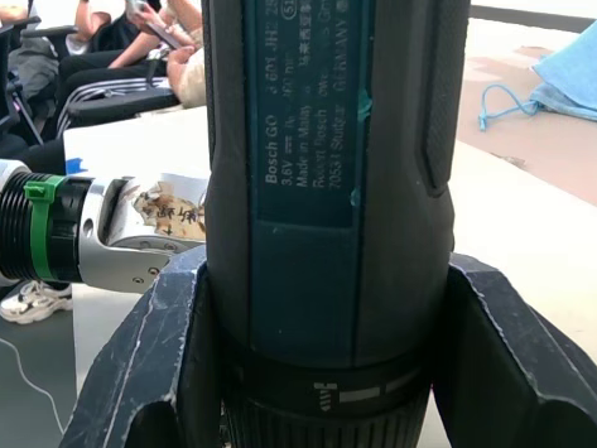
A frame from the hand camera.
Seen from the camera, pixel (150, 200) lies at a depth of 24.1 centimeters.
In the real scene, pixel (174, 205) and pixel (492, 169) are separated by 30.8 centimeters, point to point.
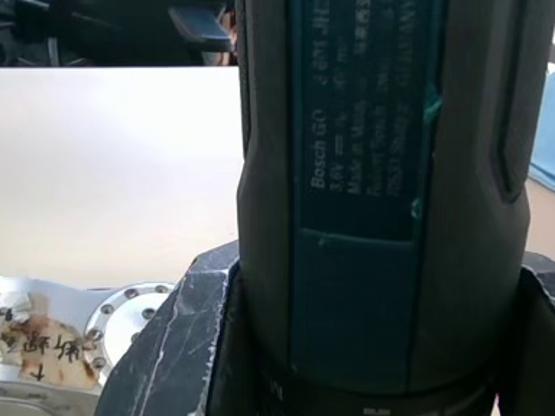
Seen from the camera, pixel (476, 223) lies at a depth of 6.0 centimeters.
In the real scene, pixel (282, 181) and pixel (243, 351) are separated by 2.6 centimeters, point to point.
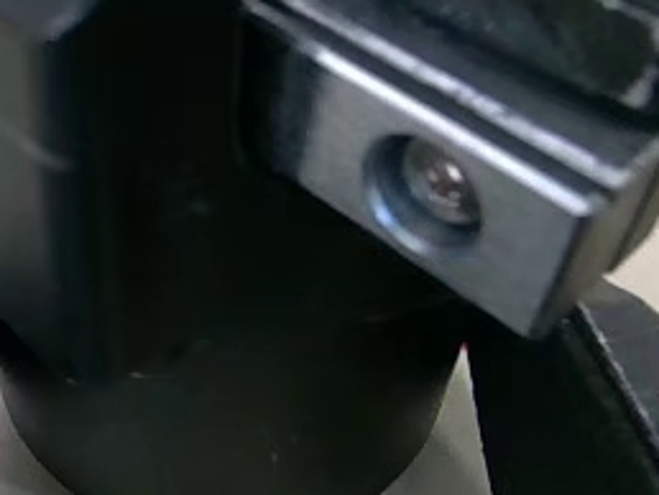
Seen from the camera, pixel (111, 343) lies at a depth of 6.1 centimeters.
In the real scene, pixel (111, 343) and pixel (269, 116) are separated by 1.7 centimeters, point to point.
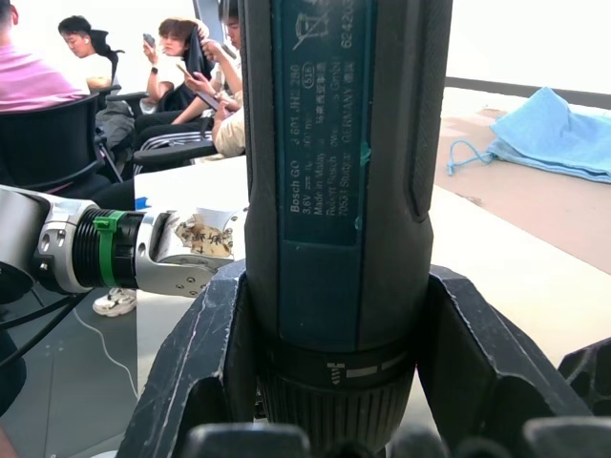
Seen from the camera, pixel (470, 195) lies at a depth of 46.4 centimeters.
In the real scene, pixel (315, 246) and pixel (540, 236) are separated by 38.6 centimeters, point to point.
